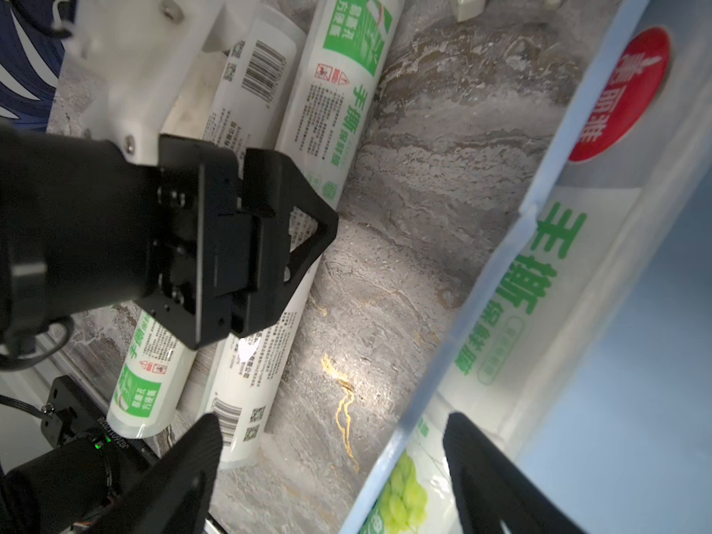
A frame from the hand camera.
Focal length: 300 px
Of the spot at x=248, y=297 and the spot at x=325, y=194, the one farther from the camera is the spot at x=325, y=194.
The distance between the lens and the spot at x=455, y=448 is nine centimetres.
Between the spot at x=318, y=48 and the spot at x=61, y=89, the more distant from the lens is the spot at x=61, y=89.
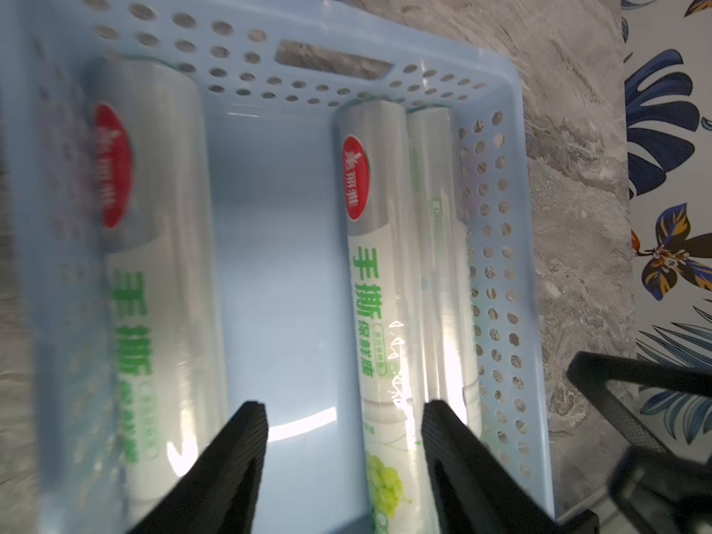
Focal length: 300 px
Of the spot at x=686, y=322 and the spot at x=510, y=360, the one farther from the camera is the spot at x=686, y=322.
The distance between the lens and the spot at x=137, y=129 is twelve centimetres.
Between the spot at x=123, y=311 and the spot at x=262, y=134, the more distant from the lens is the spot at x=262, y=134.
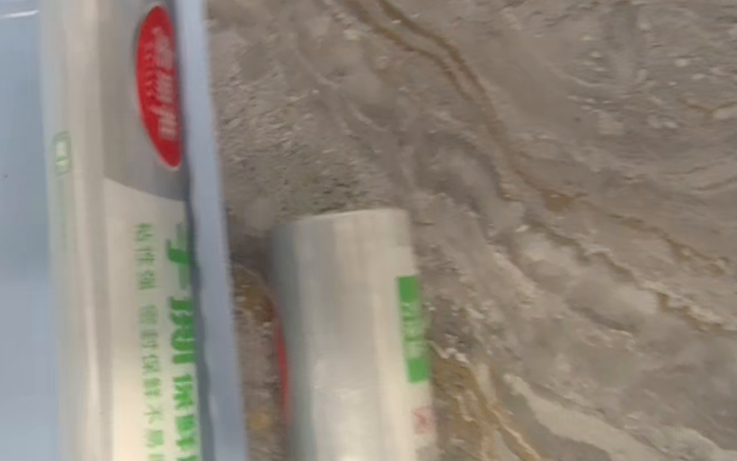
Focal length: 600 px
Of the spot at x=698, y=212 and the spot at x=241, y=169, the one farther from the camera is the spot at x=698, y=212.
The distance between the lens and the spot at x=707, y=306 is twenty-seven centimetres.
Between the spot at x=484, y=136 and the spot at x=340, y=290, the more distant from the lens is the spot at x=484, y=136.
